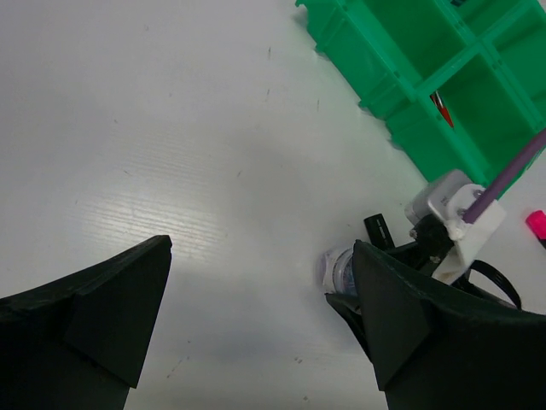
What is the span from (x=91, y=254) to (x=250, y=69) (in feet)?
0.88

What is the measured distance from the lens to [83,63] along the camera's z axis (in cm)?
34.9

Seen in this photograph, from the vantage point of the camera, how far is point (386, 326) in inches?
4.09

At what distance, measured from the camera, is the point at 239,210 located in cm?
36.8

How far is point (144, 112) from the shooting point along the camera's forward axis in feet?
1.17

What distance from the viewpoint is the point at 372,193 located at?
41.2 cm

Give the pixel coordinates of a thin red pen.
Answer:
(443,110)

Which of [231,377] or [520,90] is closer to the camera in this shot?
[231,377]

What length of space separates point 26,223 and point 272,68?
309mm

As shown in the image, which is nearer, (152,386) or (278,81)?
(152,386)

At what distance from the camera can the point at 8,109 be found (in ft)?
1.07

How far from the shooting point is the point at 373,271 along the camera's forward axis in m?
0.12

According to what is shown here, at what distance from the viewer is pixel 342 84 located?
424 millimetres

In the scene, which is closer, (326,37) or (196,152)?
(196,152)

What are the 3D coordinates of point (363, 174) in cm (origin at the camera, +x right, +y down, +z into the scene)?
(11.1, -4.1, 41.3)

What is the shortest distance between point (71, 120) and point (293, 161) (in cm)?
23.9

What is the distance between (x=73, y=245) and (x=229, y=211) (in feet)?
0.51

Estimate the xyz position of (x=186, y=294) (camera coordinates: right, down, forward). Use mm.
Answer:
(-88, 88, 342)
